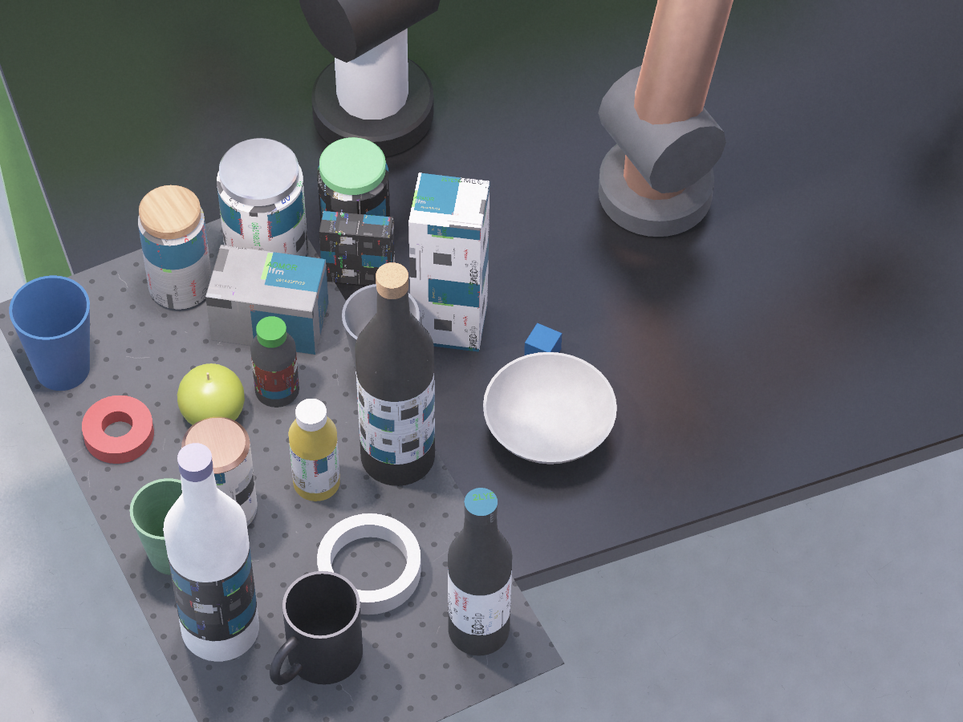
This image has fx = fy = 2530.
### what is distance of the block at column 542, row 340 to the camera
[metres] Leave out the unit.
2.64

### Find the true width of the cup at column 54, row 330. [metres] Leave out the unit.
0.07

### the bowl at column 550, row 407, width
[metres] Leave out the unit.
0.14

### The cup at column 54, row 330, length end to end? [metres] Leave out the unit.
0.12

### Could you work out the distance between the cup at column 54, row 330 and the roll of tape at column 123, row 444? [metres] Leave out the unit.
0.16

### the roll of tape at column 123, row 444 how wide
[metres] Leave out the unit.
0.07

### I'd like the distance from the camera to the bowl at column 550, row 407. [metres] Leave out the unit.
2.62

